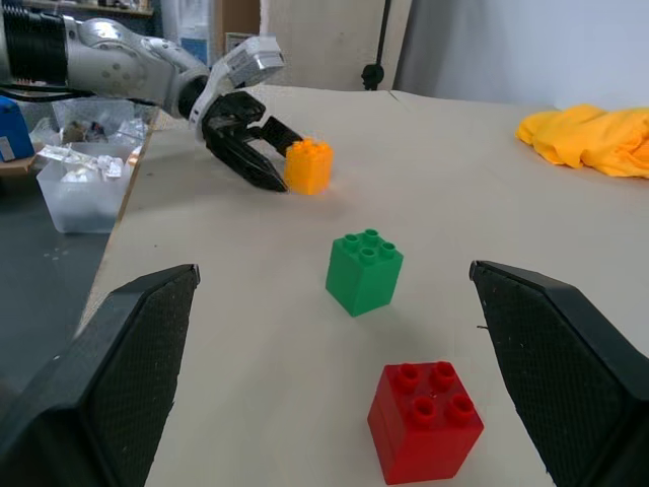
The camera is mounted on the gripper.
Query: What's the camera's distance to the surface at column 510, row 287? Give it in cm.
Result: 8.5 centimeters
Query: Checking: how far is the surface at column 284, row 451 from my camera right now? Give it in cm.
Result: 16.5 centimeters
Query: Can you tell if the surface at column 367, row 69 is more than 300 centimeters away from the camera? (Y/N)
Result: N
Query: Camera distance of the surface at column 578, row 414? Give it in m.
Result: 0.065 meters
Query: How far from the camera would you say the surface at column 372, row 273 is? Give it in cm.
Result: 23.0 centimeters
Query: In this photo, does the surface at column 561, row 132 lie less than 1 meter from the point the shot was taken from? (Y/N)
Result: Y
